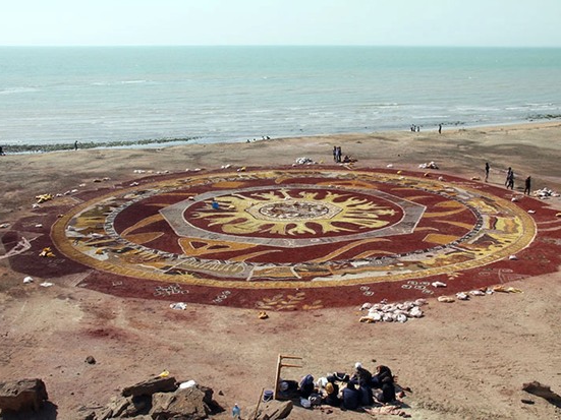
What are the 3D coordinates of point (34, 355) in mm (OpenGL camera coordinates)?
(-9320, -5509, -22919)

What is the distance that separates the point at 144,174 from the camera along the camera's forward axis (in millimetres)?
55773

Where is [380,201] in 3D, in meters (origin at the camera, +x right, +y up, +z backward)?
(7.22, 0.59, -43.39)

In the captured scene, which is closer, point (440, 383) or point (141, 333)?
point (440, 383)

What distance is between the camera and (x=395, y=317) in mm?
25160

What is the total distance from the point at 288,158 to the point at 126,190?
21.0 meters

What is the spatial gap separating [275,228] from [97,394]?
62.8 ft

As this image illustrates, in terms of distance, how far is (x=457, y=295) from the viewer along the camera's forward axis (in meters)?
27.4

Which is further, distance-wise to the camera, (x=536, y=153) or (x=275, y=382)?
(x=536, y=153)

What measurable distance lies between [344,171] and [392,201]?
1179cm

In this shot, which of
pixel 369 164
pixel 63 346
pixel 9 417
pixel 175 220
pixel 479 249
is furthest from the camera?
pixel 369 164

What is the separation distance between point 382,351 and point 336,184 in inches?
1069

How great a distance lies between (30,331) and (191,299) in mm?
6869

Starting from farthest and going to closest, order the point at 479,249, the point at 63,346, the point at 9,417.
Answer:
the point at 479,249, the point at 63,346, the point at 9,417

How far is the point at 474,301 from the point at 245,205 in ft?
65.0

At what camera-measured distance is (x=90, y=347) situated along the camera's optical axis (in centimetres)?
2342

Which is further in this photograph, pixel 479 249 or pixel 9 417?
pixel 479 249

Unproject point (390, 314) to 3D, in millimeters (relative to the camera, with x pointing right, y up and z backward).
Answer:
(4650, -4433, -25366)

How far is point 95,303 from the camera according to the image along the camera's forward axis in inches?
1084

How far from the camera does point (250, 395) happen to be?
775 inches

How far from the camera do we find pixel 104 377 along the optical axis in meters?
21.0

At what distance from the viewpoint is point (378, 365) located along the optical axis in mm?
21509

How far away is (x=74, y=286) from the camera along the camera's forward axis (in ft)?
97.0
